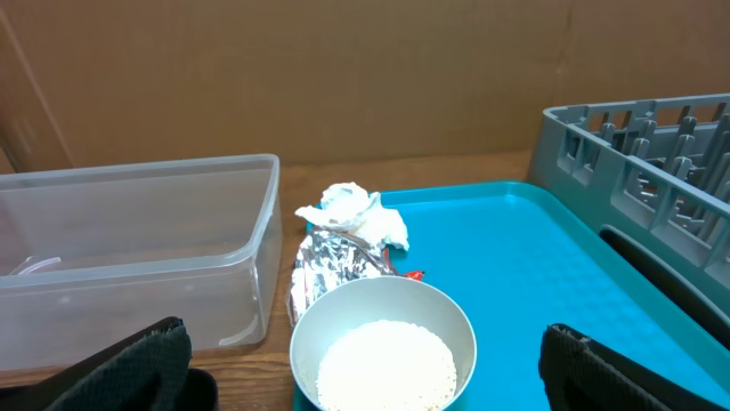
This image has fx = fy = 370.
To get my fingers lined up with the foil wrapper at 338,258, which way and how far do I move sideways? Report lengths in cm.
Left by 2.5 centimeters
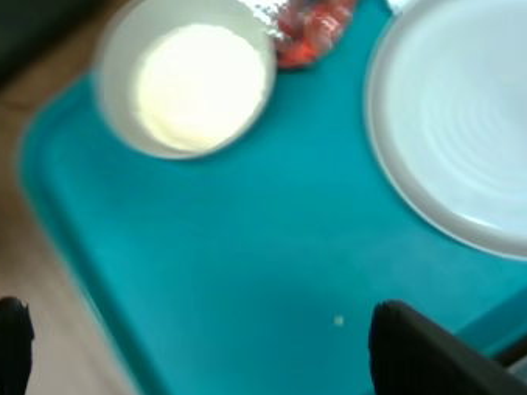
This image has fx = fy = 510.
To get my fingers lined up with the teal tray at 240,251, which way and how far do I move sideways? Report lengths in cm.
Right by 2.6 centimeters
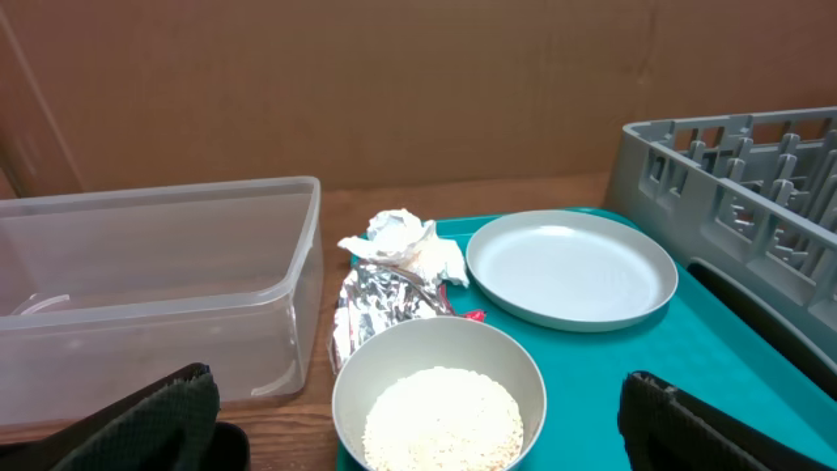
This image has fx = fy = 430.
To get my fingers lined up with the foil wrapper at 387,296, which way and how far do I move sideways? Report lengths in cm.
Left by 2.5 centimeters
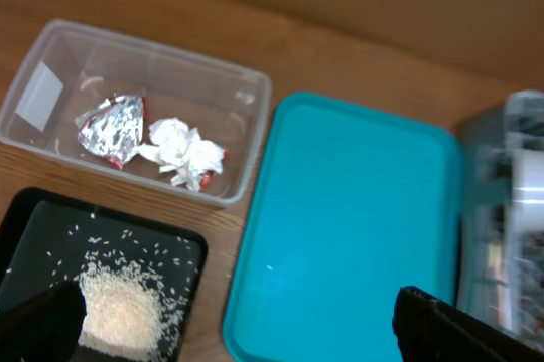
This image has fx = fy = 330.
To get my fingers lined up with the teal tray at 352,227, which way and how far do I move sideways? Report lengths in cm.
Right by 16.7 centimeters
